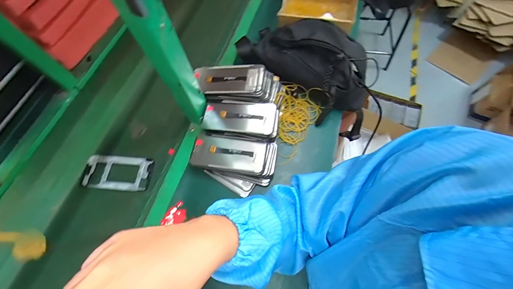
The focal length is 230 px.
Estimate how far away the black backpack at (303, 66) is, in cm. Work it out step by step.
Edge pixels: (242, 36), (359, 136)
Physical span ≈ 37.9 cm
Span in pixels = √((359 − 242)² + (136 − 36)²) = 154 px
Depth = focal length × physical span ÷ span in pixels = 230 × 37.9 ÷ 154 = 56.6 cm
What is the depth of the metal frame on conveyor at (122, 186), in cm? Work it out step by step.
Edge pixels: (84, 171), (149, 176)
Physical span ≈ 14.9 cm
Span in pixels = √((149 − 84)² + (176 − 171)²) = 65 px
Depth = focal length × physical span ÷ span in pixels = 230 × 14.9 ÷ 65 = 52.7 cm
